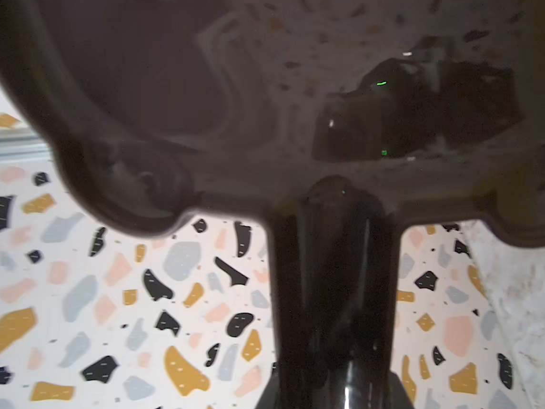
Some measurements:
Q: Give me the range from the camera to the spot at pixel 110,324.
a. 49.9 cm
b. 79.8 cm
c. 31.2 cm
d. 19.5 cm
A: a
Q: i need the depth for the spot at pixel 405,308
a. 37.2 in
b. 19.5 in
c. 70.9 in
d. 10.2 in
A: b
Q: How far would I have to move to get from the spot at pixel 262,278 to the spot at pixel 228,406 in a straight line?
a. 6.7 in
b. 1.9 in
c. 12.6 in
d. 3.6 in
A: a
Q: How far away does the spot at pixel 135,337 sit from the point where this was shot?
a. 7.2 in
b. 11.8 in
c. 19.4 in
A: c
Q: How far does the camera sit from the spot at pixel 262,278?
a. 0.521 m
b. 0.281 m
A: a
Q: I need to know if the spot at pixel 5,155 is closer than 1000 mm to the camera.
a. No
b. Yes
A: b
